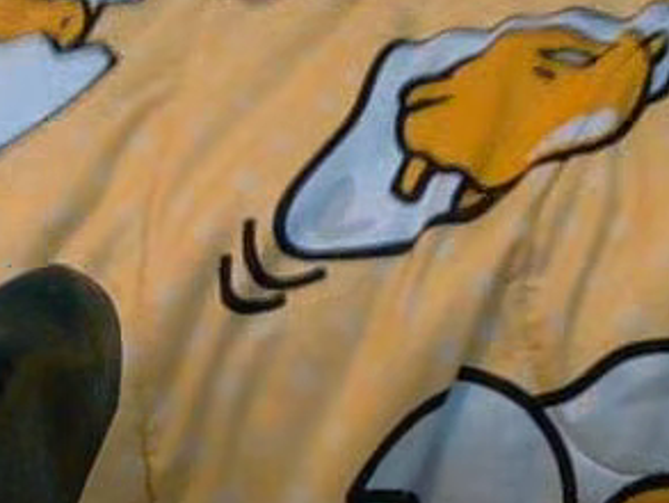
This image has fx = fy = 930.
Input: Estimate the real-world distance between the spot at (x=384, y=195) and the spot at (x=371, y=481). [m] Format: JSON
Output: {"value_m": 0.100}
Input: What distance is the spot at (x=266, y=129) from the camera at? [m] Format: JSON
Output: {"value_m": 0.355}
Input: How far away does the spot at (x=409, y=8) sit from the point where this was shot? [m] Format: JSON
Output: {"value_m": 0.461}
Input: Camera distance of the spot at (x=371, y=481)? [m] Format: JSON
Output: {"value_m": 0.305}
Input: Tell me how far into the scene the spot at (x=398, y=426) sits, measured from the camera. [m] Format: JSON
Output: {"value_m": 0.303}
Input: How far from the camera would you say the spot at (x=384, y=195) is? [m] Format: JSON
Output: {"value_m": 0.332}
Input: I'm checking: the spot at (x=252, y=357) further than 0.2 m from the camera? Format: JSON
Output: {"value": true}
